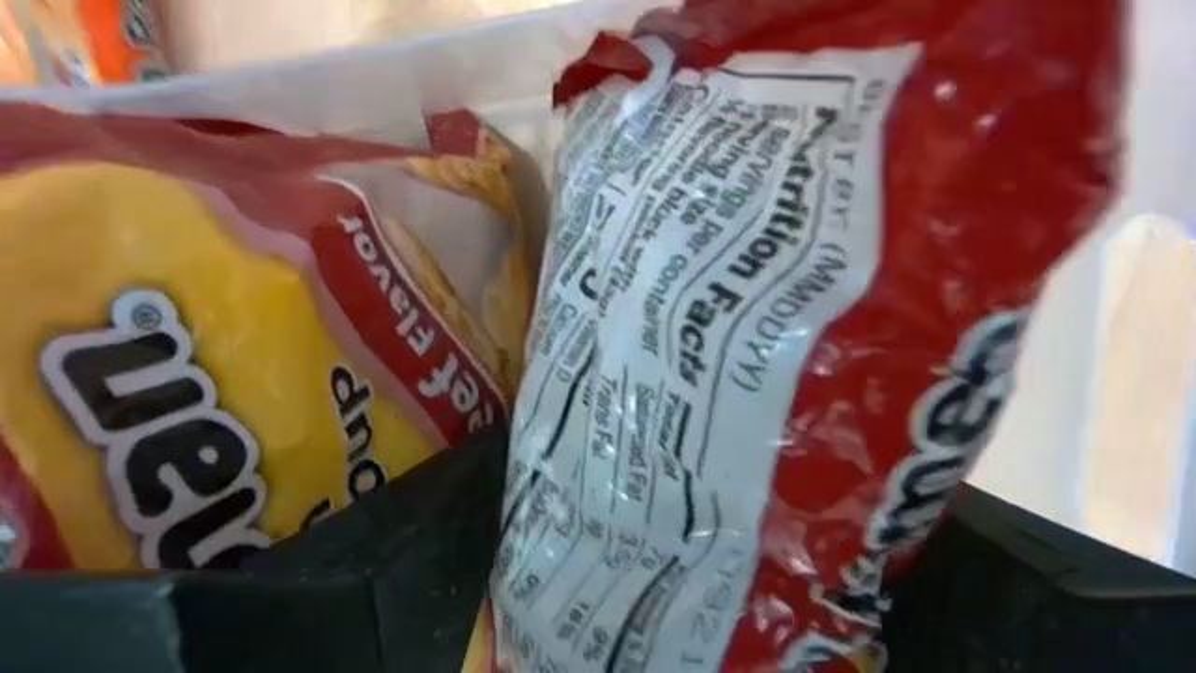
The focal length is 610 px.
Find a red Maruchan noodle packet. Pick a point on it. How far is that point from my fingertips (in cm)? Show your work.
Where the fingertips would meet: at (659, 448), depth ≈ 11.0 cm
Red Maruchan noodle packet: at (836, 165), depth ≈ 6.0 cm
Forward = object depth − fingertip depth = 6.0 − 11.0 = -5.0 cm
Right of the fingertips ≈ 1.3 cm
Down from the fingertips ≈ -3.7 cm
Distance = √(forward² + right² + down²) = √((-5.0)² + 1.3² + (-3.7)²) = 6.4 cm
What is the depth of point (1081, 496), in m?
0.169
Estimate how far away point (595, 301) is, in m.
0.075
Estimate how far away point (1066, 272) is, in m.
0.152
